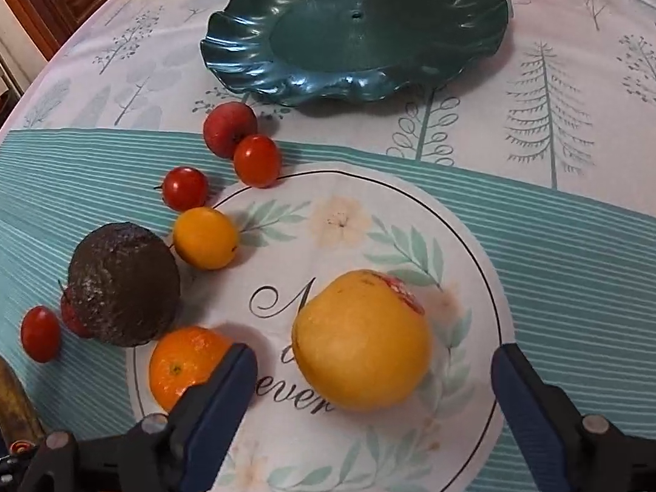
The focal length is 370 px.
Prompt: How wide is the large yellow citrus fruit at (360, 338), so I know how far to open the claw in cm? Roughly is fine.
Response: approximately 5cm

Prompt: Estimate how far from the lens the large yellow citrus fruit at (360, 338) is. [cm] Roughly is fine.
Response: approximately 12cm

Prompt: I want to know how far the brown avocado is from the camera. [cm] Roughly is fine.
Response: approximately 13cm

